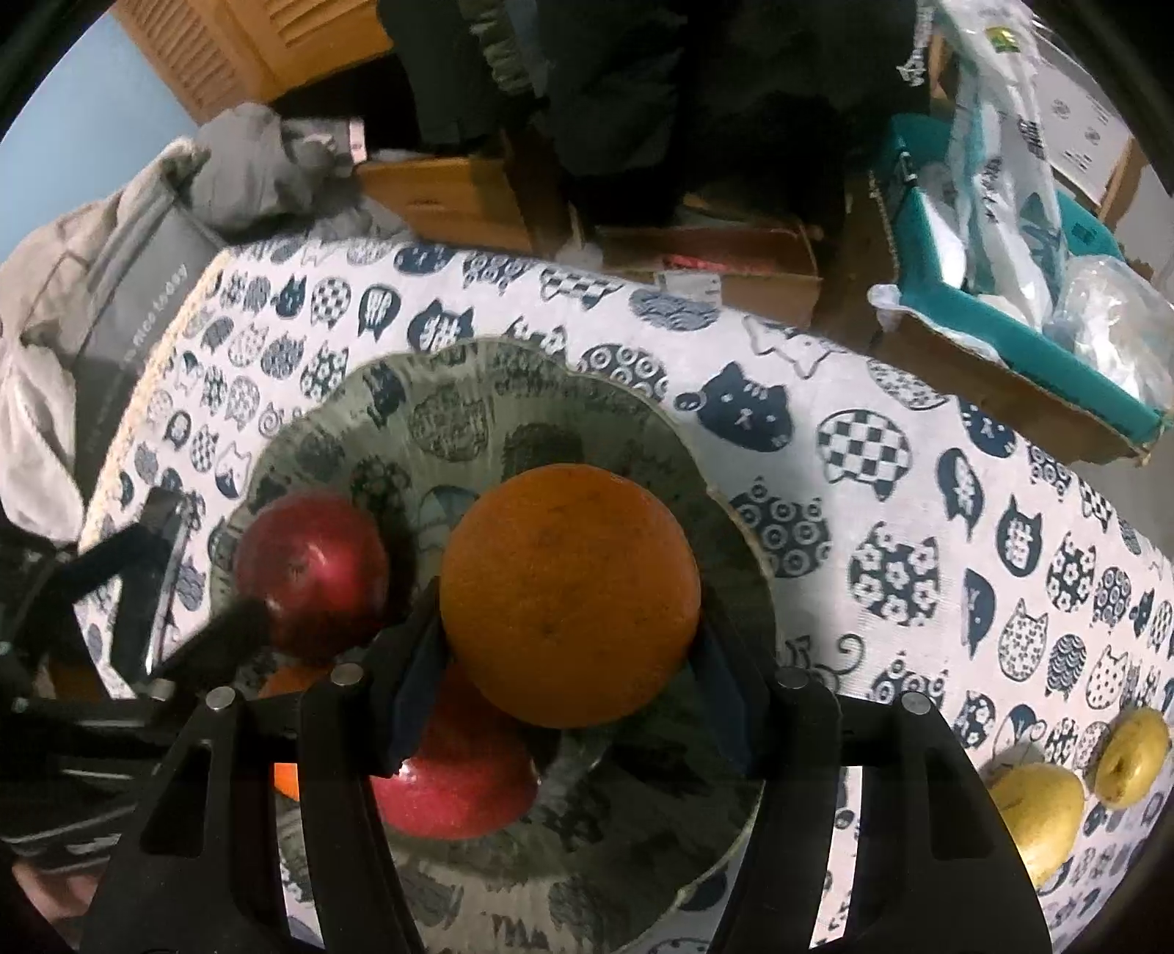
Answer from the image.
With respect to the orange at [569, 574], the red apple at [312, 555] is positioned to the left in the frame.
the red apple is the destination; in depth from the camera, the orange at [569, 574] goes farther
